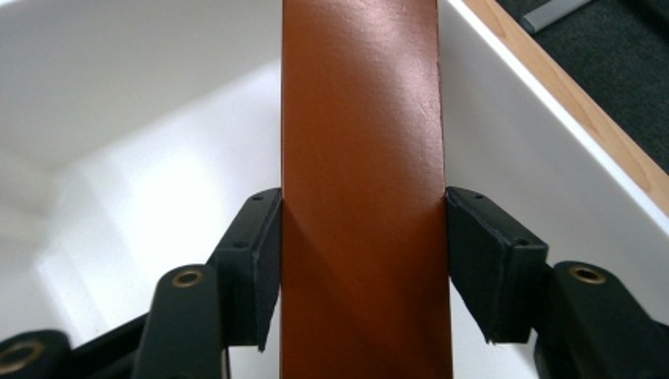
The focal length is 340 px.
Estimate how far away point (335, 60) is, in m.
0.10
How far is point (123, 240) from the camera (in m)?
0.16
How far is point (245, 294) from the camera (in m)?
0.07
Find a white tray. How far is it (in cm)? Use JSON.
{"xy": [119, 95], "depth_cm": 15.1}
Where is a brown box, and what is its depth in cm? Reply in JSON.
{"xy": [363, 190], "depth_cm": 9.4}
